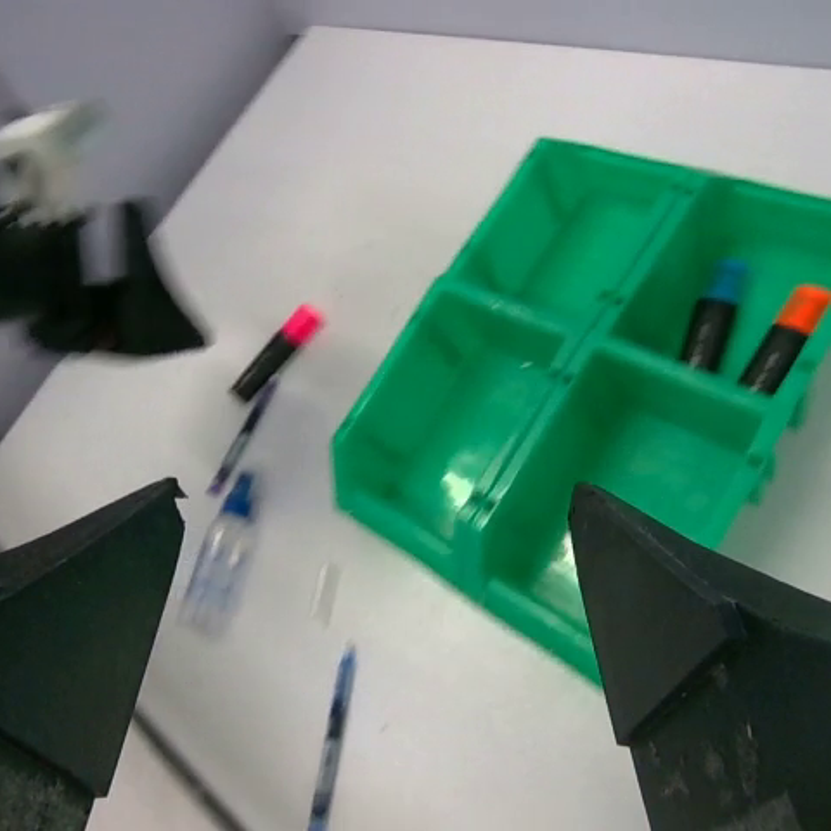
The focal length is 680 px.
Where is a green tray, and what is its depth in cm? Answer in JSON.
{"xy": [586, 220], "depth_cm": 54.5}
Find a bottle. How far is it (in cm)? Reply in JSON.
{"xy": [213, 596], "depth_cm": 54.4}
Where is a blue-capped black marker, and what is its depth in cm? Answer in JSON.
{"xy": [717, 310], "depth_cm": 45.0}
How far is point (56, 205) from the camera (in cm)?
39.2
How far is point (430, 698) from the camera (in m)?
0.442
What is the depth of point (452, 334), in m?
0.497
